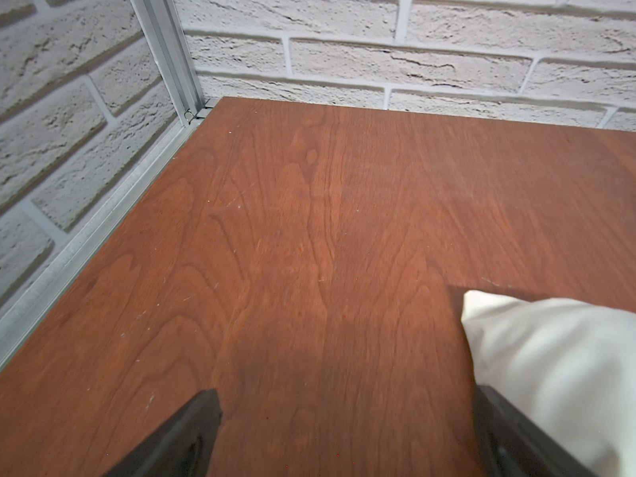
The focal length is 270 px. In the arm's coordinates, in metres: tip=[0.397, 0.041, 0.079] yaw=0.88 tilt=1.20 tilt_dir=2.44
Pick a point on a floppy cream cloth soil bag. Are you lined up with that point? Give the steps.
Floppy cream cloth soil bag: at (621, 383)
Spot straight below the gripper: (343, 433)
Error right in the picture ≈ 0.114 m
Error up in the picture ≈ 0.008 m
Picture right, in the arm's axes = (cos(yaw), sin(yaw)) = (cos(0.88), sin(0.88)) = (0.637, 0.771)
Picture up, in the arm's axes = (-sin(yaw), cos(yaw)) = (-0.771, 0.637)
Move = error right × picture right + error up × picture up = 0.114 × (0.637, 0.771) + 0.008 × (-0.771, 0.637) = (0.066, 0.093) m
Goal = tip + move = (0.397, 0.041) + (0.066, 0.093) = (0.463, 0.134) m
Length of the move = √(0.066² + 0.093²) = 0.114 m
Lined up (within 0.02 m)? 0.114 ≥ 0.02, so no
